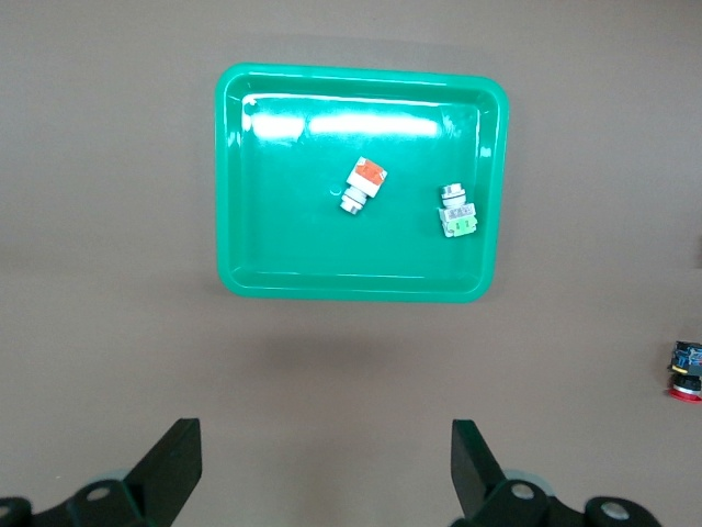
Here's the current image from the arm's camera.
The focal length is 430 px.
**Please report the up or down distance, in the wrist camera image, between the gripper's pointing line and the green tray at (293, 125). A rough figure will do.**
About 8 in up.

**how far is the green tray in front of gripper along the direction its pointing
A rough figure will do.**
The green tray is 14 in ahead.

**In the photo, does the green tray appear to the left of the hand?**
Yes

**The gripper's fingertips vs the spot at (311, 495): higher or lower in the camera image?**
In the camera image, the gripper's fingertips appear higher than the spot at (311, 495).

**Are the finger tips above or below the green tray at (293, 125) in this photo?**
In the photo, the finger tips are below the green tray at (293, 125).

